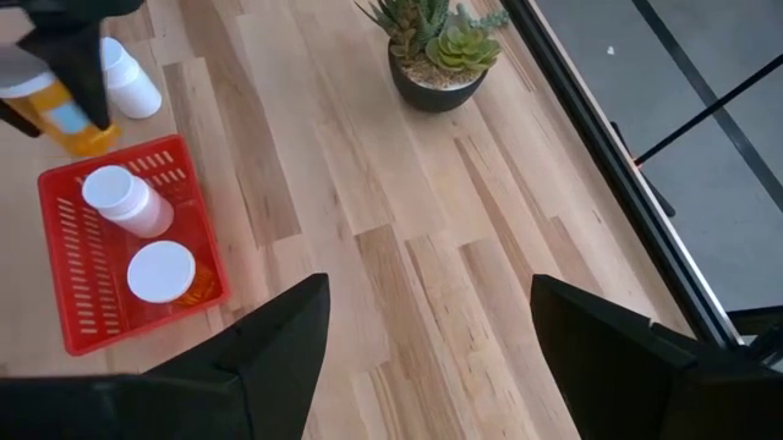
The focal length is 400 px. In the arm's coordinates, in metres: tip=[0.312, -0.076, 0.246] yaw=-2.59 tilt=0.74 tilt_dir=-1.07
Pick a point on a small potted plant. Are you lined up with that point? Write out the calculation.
Small potted plant: at (444, 50)
Where the gripper would land if lowered vertically: (395, 352)
Offset right in the picture ≈ 0.039 m
Offset up in the picture ≈ 0.262 m
Picture right, in the arm's axes = (cos(yaw), sin(yaw)) = (cos(-2.59), sin(-2.59)) = (-0.852, -0.524)
Picture up, in the arm's axes = (-sin(yaw), cos(yaw)) = (0.524, -0.852)
Move = offset right × picture right + offset up × picture up = 0.039 × (-0.852, -0.524) + 0.262 × (0.524, -0.852) = (0.104, -0.244) m
Target = tip + move = (0.312, -0.076) + (0.104, -0.244) = (0.416, -0.320) m
Length of the move = √(0.104² + (-0.244)²) = 0.265 m
Lined up (within 0.02 m)? 0.265 ≥ 0.02, so no
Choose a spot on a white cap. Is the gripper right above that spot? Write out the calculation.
White cap: at (162, 269)
Where the gripper would land if lowered vertically: (395, 352)
Offset right in the picture ≈ -0.174 m
Offset up in the picture ≈ 0.049 m
Picture right, in the arm's axes = (cos(yaw), sin(yaw)) = (cos(-2.59), sin(-2.59)) = (-0.852, -0.524)
Picture up, in the arm's axes = (-sin(yaw), cos(yaw)) = (0.524, -0.852)
Move = offset right × picture right + offset up × picture up = -0.174 × (-0.852, -0.524) + 0.049 × (0.524, -0.852) = (0.174, 0.049) m
Target = tip + move = (0.312, -0.076) + (0.174, 0.049) = (0.486, -0.027) m
Length of the move = √(0.174² + 0.049²) = 0.181 m
Lined up (within 0.02 m)? 0.181 ≥ 0.02, so no
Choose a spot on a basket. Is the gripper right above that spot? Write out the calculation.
Basket: at (104, 315)
Where the gripper would land if lowered vertically: (395, 352)
Offset right in the picture ≈ -0.234 m
Offset up in the picture ≈ 0.022 m
Picture right, in the arm's axes = (cos(yaw), sin(yaw)) = (cos(-2.59), sin(-2.59)) = (-0.852, -0.524)
Picture up, in the arm's axes = (-sin(yaw), cos(yaw)) = (0.524, -0.852)
Move = offset right × picture right + offset up × picture up = -0.234 × (-0.852, -0.524) + 0.022 × (0.524, -0.852) = (0.211, 0.104) m
Target = tip + move = (0.312, -0.076) + (0.211, 0.104) = (0.523, 0.028) m
Length of the move = √(0.211² + 0.104²) = 0.235 m
Lined up (within 0.02 m)? 0.235 ≥ 0.02, so no
